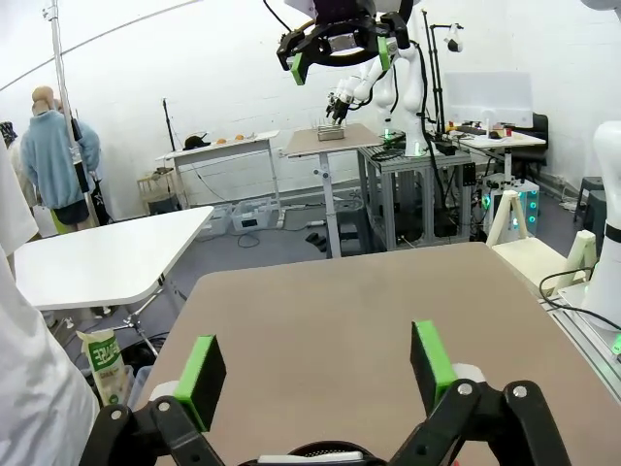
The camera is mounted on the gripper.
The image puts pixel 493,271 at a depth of 0.58 metres.
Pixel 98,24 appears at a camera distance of 3.15 metres.
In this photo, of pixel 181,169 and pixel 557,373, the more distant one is pixel 181,169.
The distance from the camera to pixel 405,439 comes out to 0.32 metres.
